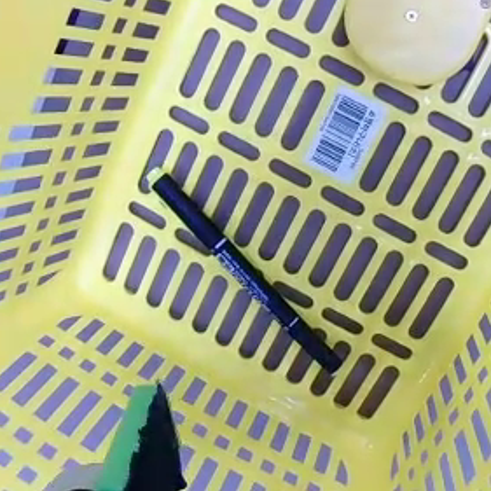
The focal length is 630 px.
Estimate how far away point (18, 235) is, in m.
0.255
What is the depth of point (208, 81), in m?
0.294
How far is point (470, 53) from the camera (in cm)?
25.2
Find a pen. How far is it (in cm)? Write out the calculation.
Pixel: (159, 182)
Edges: (150, 172), (335, 370)
Size in pixels = √((335 − 150)² + (370 − 172)²) = 271 px
Actual size ≈ 13.4 cm
Distance from the camera = focal length × actual size ÷ size in pixels = 630 × 13.4 ÷ 271 = 31.2 cm
